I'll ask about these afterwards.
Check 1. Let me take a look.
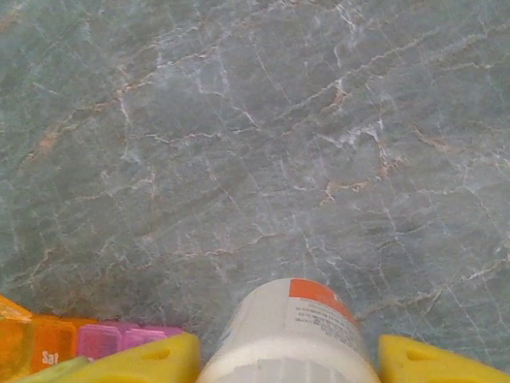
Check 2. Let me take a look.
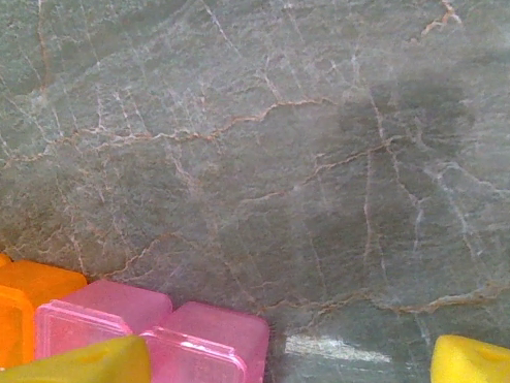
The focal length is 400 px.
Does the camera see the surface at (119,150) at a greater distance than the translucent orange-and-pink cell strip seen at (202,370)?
Yes
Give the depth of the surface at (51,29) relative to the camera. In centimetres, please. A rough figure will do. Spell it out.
Twelve centimetres
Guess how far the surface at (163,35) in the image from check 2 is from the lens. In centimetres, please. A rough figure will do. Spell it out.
Eleven centimetres
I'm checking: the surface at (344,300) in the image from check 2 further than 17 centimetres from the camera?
No
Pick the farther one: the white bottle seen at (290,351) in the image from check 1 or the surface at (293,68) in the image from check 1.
The surface at (293,68) in the image from check 1
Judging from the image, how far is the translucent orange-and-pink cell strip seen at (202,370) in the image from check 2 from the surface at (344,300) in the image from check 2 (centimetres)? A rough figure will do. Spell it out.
Four centimetres
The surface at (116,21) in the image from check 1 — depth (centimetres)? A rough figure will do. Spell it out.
Twenty-seven centimetres
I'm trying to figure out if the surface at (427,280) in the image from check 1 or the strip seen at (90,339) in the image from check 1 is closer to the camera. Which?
The surface at (427,280) in the image from check 1
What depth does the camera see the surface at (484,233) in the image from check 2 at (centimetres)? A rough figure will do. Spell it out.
Nine centimetres
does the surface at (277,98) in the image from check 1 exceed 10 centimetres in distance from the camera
Yes
